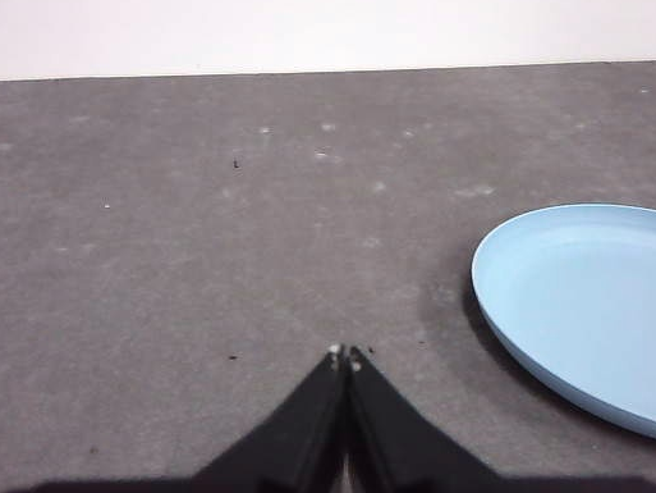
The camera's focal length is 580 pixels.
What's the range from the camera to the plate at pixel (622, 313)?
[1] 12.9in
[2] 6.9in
1
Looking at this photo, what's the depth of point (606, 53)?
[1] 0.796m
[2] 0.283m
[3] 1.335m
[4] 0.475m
1
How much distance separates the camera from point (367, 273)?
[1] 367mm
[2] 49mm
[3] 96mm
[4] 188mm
1
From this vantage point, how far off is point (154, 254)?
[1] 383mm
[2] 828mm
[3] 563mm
1
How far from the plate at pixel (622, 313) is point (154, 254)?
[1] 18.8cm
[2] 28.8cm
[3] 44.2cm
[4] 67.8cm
2
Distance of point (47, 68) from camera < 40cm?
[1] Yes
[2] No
2
